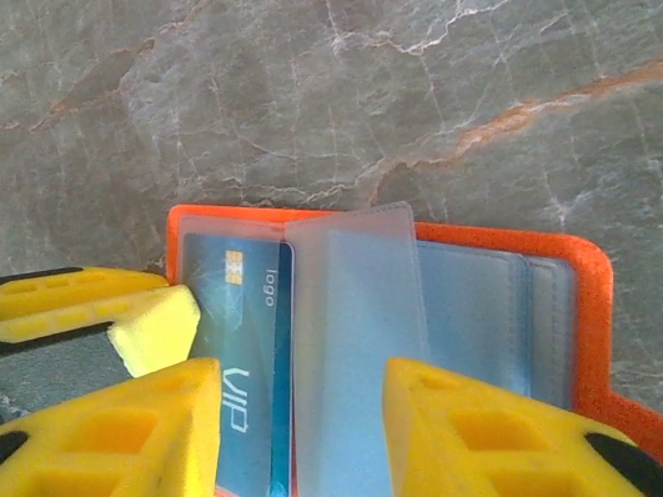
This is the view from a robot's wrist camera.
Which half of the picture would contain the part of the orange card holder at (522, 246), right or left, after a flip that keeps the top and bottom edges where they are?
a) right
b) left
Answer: b
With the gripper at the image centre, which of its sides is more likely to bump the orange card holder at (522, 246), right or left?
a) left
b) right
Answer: b
